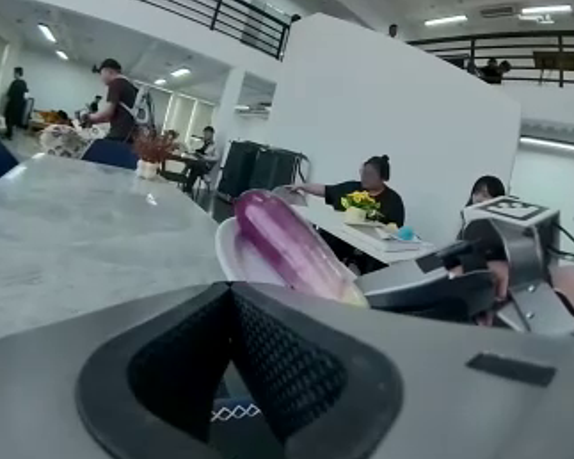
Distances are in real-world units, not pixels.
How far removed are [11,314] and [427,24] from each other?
9.36 metres

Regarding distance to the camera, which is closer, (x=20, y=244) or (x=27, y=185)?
(x=20, y=244)

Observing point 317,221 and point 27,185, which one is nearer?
point 27,185

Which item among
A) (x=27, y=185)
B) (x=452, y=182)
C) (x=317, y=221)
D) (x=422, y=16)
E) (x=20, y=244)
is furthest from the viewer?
(x=422, y=16)

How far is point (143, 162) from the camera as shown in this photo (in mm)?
1084

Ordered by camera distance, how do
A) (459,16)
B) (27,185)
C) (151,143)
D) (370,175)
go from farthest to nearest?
(459,16) → (370,175) → (151,143) → (27,185)

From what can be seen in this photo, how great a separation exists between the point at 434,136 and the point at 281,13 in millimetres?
5343

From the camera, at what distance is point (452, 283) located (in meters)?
0.19

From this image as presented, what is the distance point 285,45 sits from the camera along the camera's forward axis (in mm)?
4544

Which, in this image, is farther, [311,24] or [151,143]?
[311,24]

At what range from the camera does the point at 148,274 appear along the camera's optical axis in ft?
1.54

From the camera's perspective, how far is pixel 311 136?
3.94 m

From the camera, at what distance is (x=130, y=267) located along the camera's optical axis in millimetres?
467

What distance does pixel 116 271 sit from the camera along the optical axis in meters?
0.44

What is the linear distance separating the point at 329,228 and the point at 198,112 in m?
7.52

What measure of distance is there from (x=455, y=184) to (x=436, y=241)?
59.5cm

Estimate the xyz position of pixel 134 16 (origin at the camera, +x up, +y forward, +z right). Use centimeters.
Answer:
(323.2, 283.7, -228.8)

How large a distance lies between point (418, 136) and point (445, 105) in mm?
435

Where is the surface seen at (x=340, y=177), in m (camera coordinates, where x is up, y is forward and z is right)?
(0.674, 3.596, 0.719)

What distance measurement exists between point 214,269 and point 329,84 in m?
3.90

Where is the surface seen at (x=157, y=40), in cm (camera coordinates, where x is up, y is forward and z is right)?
(299.3, 324.1, -201.3)

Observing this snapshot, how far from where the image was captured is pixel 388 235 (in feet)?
4.55

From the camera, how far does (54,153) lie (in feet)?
5.12
